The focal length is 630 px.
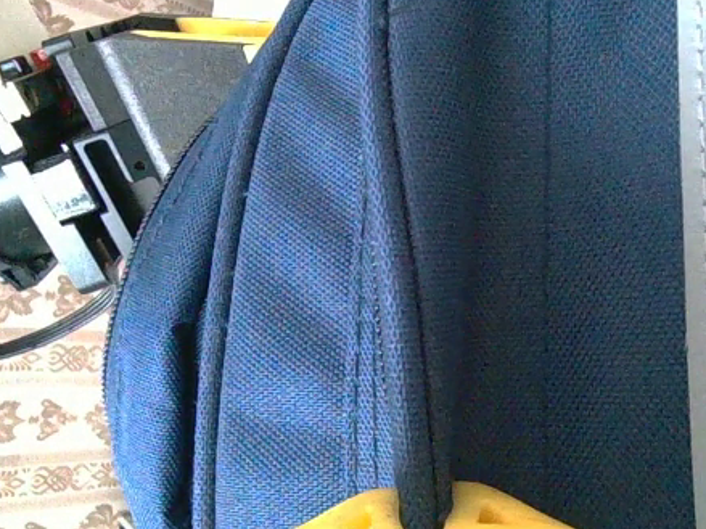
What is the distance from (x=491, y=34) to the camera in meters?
0.099

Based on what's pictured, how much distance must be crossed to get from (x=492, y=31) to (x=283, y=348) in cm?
6.2

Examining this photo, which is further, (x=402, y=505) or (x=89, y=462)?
(x=89, y=462)

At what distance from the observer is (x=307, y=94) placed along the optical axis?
0.117 meters

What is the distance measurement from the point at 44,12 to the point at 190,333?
2.330 ft

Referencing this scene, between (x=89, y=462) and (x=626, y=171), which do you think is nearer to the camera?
(x=626, y=171)

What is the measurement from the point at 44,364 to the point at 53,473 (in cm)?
12.9

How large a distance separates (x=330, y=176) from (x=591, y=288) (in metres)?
0.047

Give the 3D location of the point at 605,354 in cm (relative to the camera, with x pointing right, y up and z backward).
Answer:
(3.8, -1.4, -9.1)

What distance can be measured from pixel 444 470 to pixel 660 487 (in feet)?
0.111

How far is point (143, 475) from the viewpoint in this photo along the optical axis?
12.8cm

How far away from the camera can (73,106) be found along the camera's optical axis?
7.47 inches

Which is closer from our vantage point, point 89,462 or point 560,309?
point 560,309

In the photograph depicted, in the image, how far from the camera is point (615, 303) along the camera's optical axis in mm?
91

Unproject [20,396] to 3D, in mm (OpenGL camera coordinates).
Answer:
(-363, -145, -716)

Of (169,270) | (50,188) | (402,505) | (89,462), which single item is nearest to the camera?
(402,505)

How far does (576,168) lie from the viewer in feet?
0.313

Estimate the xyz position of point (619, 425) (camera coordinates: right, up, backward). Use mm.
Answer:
(40, -24, -89)

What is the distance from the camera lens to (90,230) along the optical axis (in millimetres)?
182

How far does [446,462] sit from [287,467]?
3.6 cm

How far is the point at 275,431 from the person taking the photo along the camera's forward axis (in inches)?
4.25

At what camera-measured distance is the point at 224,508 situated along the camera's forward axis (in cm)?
11.2

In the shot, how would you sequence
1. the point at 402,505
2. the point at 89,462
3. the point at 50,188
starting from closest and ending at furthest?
the point at 402,505 → the point at 50,188 → the point at 89,462
